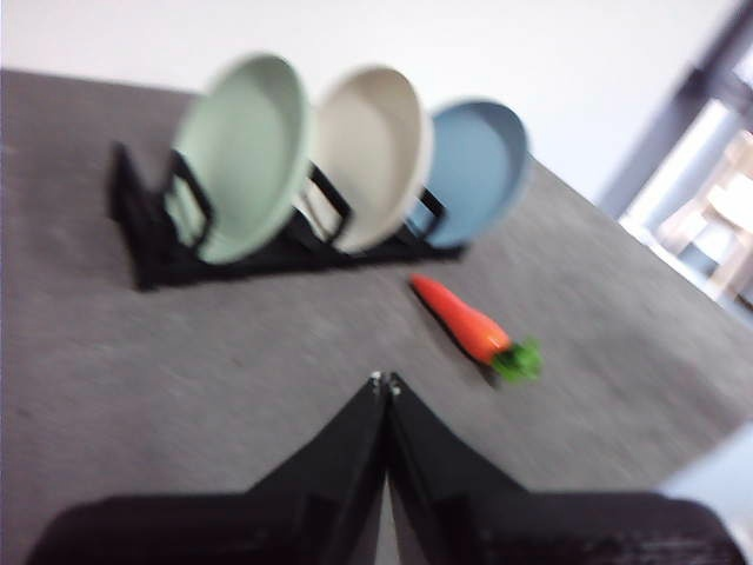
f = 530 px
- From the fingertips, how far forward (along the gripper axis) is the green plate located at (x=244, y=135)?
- 17 inches.
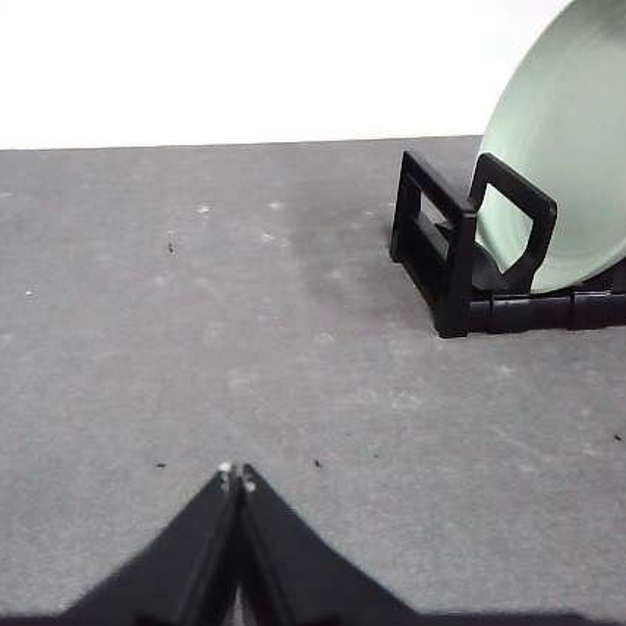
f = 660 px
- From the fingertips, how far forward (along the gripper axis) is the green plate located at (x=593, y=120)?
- 13 inches.
